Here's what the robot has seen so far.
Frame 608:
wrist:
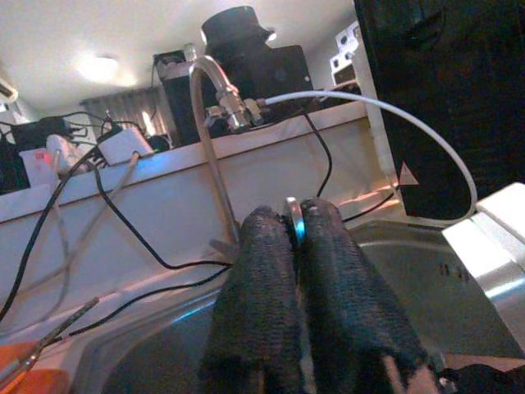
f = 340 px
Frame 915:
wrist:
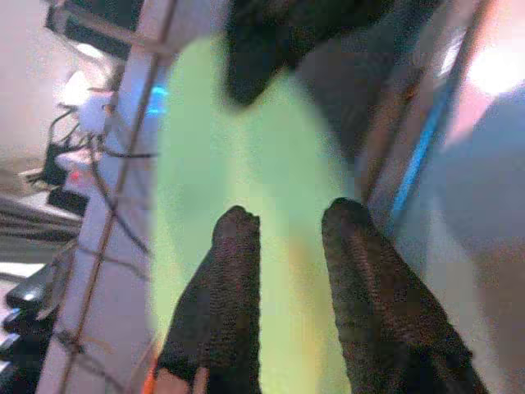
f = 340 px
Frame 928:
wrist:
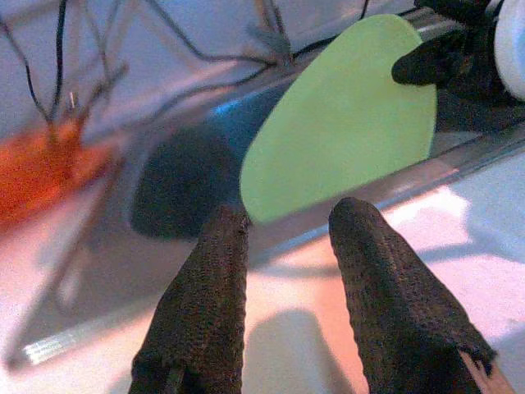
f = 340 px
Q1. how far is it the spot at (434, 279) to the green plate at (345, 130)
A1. 10.1 inches

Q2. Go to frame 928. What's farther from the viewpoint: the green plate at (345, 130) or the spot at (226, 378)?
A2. the green plate at (345, 130)

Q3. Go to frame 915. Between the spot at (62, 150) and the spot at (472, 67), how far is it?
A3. 24.6 inches

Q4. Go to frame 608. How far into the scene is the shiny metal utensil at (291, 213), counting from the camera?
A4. 3.6 inches

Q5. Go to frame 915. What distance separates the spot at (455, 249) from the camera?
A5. 4.7 inches

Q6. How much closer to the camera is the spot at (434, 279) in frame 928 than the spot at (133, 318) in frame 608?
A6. 17.5 inches

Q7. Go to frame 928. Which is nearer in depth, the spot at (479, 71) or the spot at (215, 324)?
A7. the spot at (215, 324)

